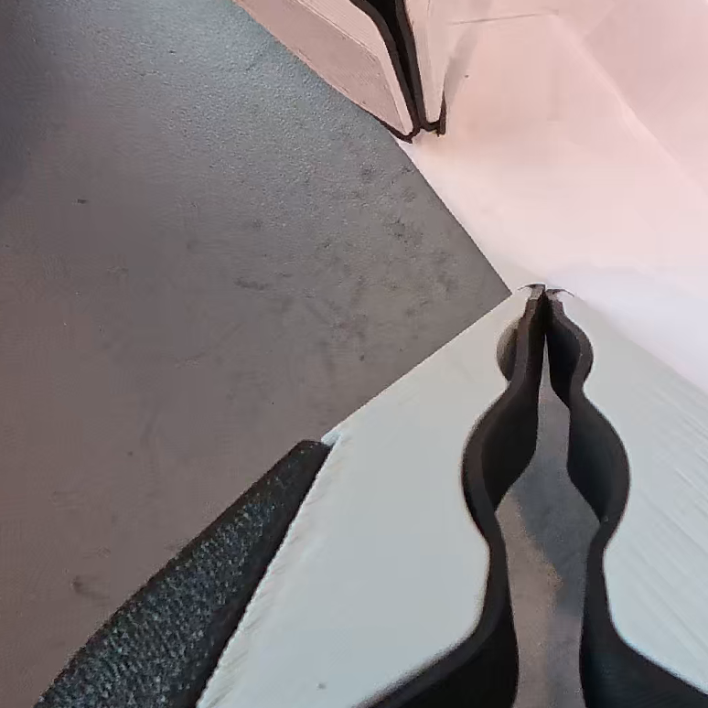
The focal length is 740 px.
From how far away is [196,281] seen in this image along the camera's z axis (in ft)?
0.66

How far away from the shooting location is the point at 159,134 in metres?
0.20

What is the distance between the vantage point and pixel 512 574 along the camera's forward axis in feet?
0.52

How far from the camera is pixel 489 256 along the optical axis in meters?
0.16

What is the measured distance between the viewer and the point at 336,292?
0.18 m

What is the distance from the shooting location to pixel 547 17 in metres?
0.14

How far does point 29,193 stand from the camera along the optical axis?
0.23 meters

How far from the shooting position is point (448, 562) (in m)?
0.08

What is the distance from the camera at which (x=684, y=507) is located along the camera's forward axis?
0.08 metres
